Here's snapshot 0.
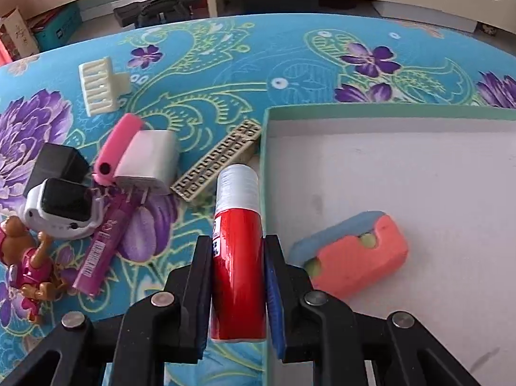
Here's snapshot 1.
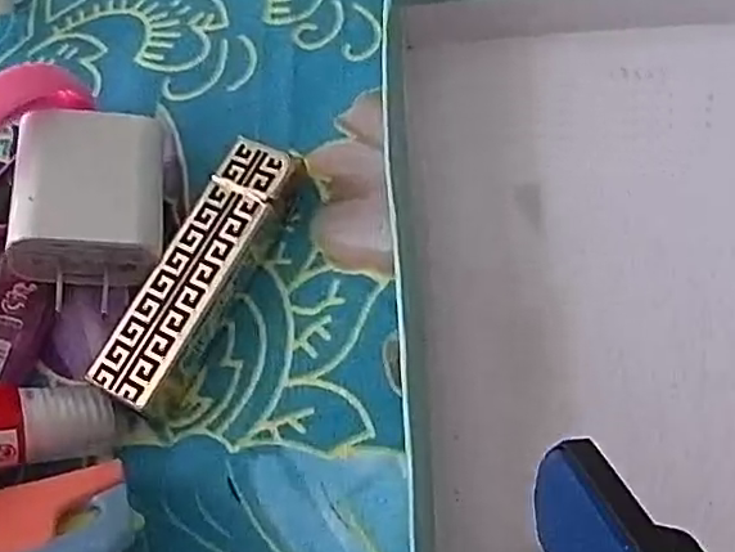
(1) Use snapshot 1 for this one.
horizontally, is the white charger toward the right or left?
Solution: left
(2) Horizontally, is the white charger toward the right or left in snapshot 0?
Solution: left
